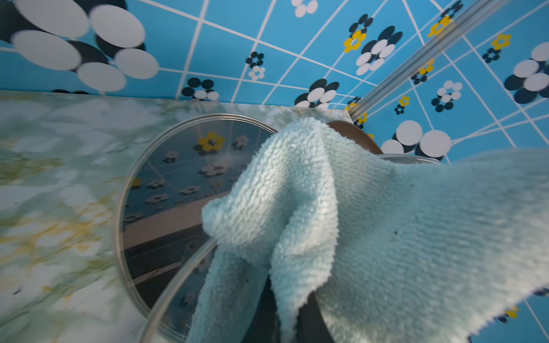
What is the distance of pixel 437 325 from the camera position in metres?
0.057

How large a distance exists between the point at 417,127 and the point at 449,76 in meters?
0.151

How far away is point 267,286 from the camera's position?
6.8cm

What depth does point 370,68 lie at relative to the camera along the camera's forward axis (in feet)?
1.896

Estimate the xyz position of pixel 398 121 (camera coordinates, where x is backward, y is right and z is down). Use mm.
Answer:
(-669, 400, -132)

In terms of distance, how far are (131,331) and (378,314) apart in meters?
0.318

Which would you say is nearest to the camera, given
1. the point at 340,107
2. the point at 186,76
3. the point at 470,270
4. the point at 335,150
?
the point at 470,270

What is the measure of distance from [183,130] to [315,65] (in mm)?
351

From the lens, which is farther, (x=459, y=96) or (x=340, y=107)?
(x=340, y=107)

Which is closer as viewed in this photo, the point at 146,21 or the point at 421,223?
the point at 421,223

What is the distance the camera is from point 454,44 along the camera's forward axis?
0.537 m

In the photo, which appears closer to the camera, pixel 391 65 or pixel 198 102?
pixel 198 102

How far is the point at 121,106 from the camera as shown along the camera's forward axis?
335mm

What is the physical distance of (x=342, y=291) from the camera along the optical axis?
7.4 cm

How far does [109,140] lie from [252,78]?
0.286 metres

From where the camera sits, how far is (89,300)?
231 mm

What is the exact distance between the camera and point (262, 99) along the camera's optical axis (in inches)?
20.53

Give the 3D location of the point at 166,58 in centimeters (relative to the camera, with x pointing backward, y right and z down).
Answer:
(-32.6, -20.0, -16.5)

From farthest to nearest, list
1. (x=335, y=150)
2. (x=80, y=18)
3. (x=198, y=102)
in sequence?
(x=198, y=102), (x=80, y=18), (x=335, y=150)

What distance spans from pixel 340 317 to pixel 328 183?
0.048m

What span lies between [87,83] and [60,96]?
0.038 metres

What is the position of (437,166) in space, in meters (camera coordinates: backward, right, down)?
(-0.083, 0.067, 0.002)

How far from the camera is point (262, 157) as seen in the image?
0.248 feet
